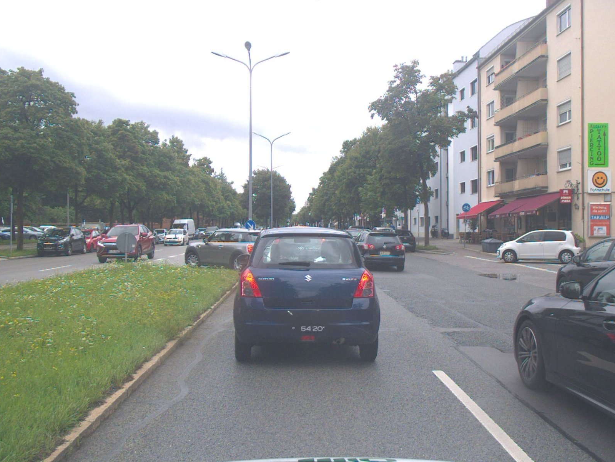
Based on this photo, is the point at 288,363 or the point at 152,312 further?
the point at 152,312

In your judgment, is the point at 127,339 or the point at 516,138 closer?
the point at 127,339

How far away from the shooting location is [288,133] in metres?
63.2

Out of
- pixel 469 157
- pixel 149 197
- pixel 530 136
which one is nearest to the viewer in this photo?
pixel 530 136

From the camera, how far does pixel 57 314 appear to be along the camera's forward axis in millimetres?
8941

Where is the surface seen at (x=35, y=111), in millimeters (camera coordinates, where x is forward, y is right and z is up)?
(37956, -16583, 6927)

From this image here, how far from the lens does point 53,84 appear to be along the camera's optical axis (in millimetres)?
39522

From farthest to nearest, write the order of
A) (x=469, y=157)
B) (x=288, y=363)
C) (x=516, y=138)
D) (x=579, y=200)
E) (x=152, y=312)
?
(x=469, y=157) > (x=516, y=138) > (x=579, y=200) > (x=152, y=312) > (x=288, y=363)

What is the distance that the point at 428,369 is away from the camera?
22.5ft

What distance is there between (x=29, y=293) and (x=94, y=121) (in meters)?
38.7

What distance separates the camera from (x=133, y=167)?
56560mm

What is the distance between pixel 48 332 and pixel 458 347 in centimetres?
519

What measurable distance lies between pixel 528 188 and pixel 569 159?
5.40 m

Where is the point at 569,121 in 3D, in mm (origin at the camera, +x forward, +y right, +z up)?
(37457, 15915, 6299)

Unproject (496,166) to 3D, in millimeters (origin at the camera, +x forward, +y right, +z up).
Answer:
(50602, 15484, 4997)

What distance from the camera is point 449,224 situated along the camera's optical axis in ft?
217

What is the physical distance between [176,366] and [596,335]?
4.31m

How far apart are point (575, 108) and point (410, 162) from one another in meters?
10.2

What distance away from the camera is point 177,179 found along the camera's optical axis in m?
64.4

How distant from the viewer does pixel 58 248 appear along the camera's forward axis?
120ft

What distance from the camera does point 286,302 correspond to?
6.70m

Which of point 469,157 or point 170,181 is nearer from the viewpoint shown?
point 469,157

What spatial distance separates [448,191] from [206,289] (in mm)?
57158
